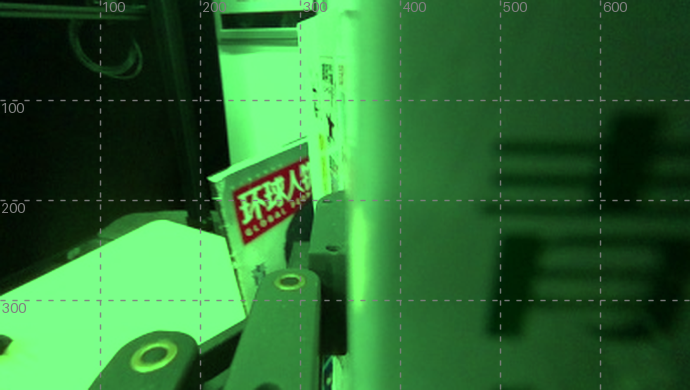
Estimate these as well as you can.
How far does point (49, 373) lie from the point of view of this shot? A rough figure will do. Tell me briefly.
The distance from the camera to point (49, 373) is 46 centimeters.
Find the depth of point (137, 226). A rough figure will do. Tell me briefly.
Along the camera's viewing axis, point (137, 226) is 184 centimeters out.
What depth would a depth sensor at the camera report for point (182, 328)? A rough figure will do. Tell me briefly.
From where the picture was taken, point (182, 328) is about 52 centimeters away.
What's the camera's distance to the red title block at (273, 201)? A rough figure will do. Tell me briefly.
The red title block at (273, 201) is at a depth of 35 centimeters.
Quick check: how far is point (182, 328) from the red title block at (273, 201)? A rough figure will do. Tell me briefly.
Between point (182, 328) and the red title block at (273, 201), the distance is 30 centimeters.
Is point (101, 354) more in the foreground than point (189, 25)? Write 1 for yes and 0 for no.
1
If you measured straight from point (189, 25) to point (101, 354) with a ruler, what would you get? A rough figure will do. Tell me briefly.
The distance separating point (189, 25) and point (101, 354) is roughly 144 centimeters.
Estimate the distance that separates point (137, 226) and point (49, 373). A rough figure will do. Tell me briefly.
Point (137, 226) and point (49, 373) are 153 centimeters apart.
